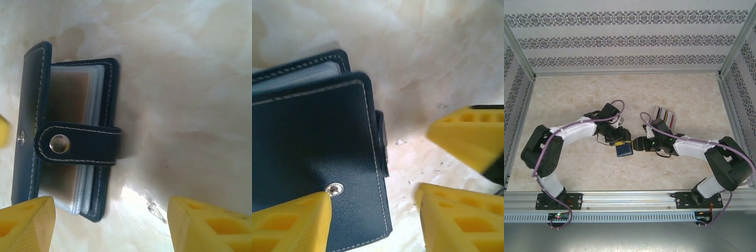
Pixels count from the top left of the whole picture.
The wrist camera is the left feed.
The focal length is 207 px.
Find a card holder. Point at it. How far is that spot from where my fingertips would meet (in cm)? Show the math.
Where the fingertips would meet: pixel (111, 206), depth ≈ 9.3 cm
Card holder: pixel (69, 142), depth ≈ 10.7 cm
Ahead = object depth - fingertip depth = 10.7 - 9.3 = 1.4 cm
Right of the fingertips ≈ -2.2 cm
Down from the fingertips ≈ -2.8 cm
Total distance = √(ahead² + right² + down²) = √(1.4² + (-2.2)² + (-2.8)²) = 3.8 cm
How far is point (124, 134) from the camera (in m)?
0.125
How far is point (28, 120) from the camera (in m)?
0.113
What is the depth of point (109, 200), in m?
0.132
